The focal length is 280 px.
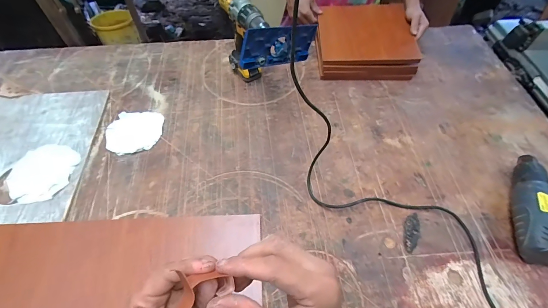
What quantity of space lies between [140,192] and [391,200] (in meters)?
0.601

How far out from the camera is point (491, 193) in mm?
674

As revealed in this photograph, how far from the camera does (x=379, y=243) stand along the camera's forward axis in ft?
1.987

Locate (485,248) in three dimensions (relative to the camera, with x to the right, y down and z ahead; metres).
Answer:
(0.449, 0.201, 0.600)

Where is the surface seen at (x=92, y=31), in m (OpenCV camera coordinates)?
(-1.380, -0.926, 2.090)

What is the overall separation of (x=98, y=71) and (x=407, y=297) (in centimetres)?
106.5

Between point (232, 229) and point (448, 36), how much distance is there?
100.0cm

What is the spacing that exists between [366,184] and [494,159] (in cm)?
35.0

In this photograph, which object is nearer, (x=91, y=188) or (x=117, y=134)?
(x=91, y=188)

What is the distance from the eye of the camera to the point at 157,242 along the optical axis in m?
0.578

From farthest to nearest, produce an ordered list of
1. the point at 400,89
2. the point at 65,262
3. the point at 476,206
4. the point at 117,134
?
the point at 400,89, the point at 117,134, the point at 476,206, the point at 65,262

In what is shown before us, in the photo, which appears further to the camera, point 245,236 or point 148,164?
point 148,164

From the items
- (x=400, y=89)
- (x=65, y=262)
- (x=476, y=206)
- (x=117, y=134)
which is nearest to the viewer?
(x=65, y=262)

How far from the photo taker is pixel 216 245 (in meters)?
0.567

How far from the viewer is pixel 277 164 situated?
720 millimetres

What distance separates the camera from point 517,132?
765mm

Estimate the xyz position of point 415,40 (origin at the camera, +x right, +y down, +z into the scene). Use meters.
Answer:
(0.428, -0.343, 0.860)

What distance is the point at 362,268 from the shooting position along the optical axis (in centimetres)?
58.1

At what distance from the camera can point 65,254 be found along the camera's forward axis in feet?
1.793

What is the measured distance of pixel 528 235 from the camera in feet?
1.830

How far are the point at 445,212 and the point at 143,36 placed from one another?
2031mm

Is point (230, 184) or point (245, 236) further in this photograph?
point (230, 184)

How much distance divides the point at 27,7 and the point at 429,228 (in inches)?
98.16
